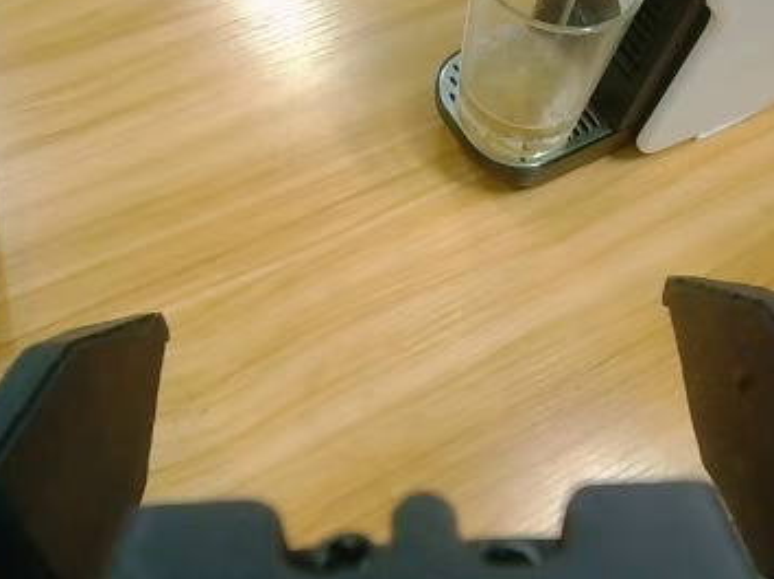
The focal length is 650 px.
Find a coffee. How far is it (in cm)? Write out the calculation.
Position in the image: (534, 77)
Opposite edges: (467, 77), (577, 114)
Span in the image = sqrt((577 - 467)^2 + (114 - 77)^2) = 116 px
Real span: about 5.5 cm
Depth = focal length * real span / span in the image = 650 * 5.5 / 116 = 30.8 cm
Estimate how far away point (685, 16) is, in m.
0.277
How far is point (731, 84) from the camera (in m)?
0.337
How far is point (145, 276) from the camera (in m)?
0.314
